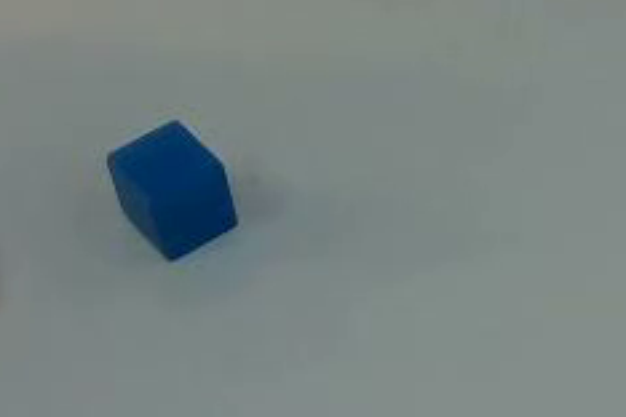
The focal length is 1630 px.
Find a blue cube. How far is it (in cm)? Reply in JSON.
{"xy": [175, 185], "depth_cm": 52.7}
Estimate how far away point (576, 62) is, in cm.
59.6
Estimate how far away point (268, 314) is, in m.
0.524
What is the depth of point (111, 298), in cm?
53.2
